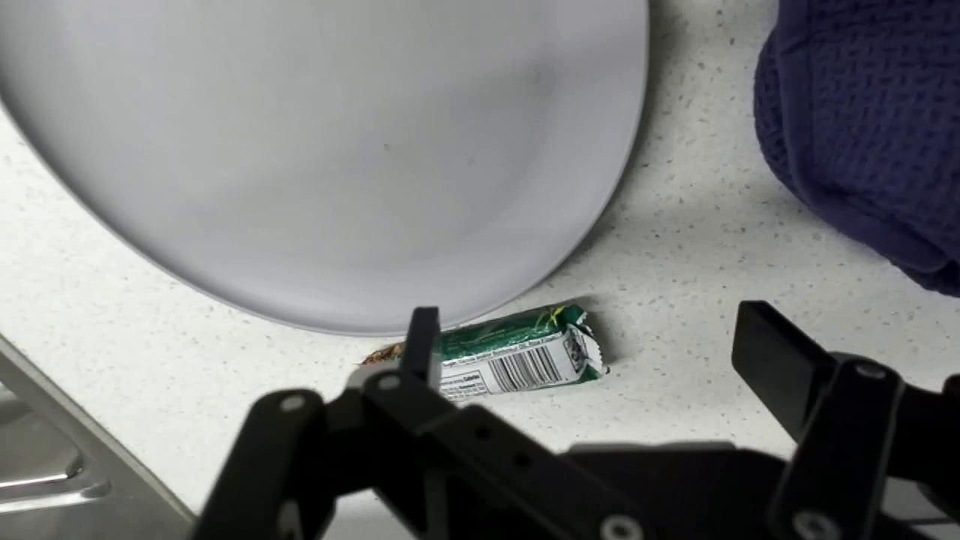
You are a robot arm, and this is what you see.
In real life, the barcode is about 3.1 cm long.
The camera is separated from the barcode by 27.5 cm.
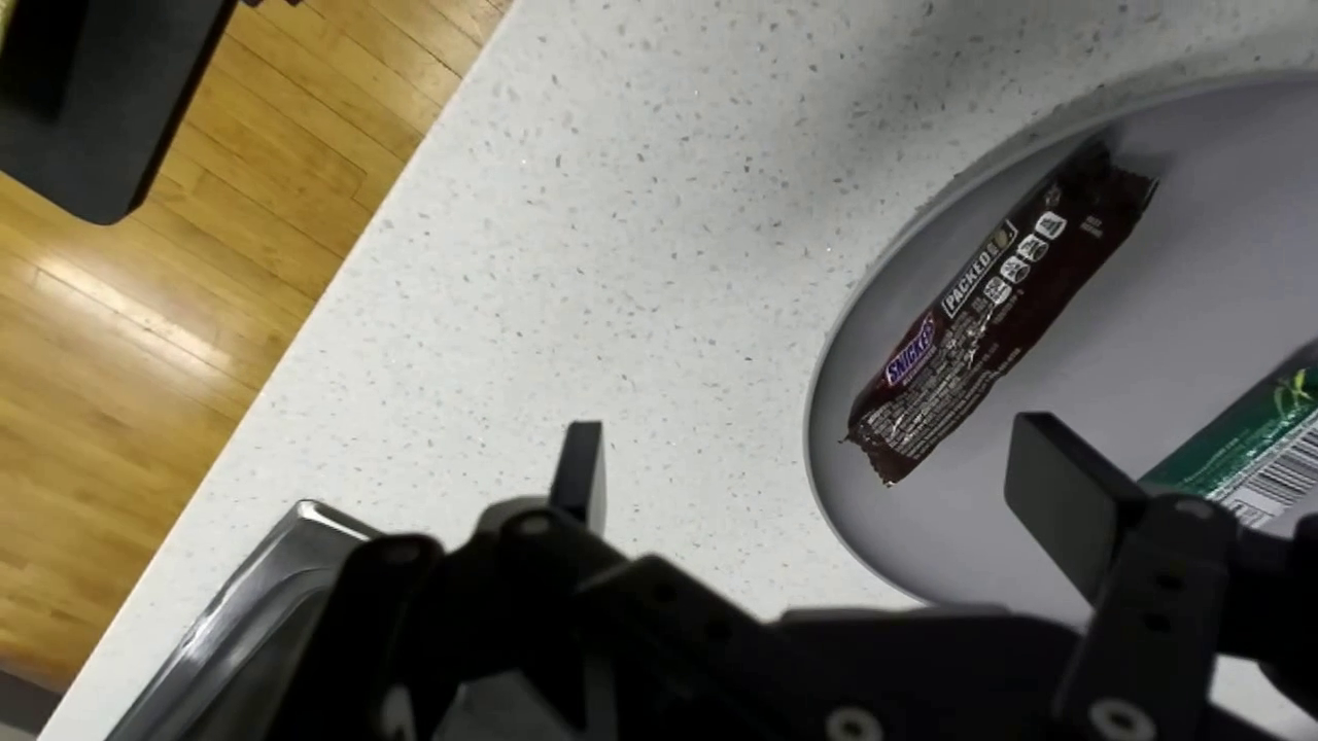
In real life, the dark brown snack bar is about 12.9 cm long.
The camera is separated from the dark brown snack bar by 23.4 cm.
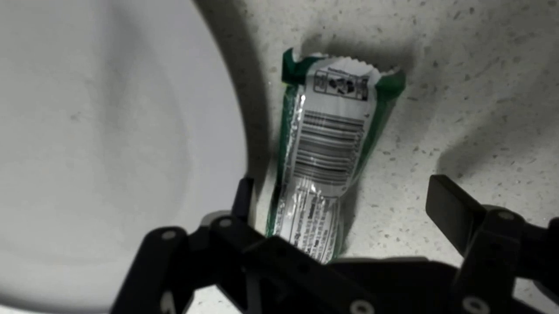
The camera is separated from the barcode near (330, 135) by 13.4 cm.
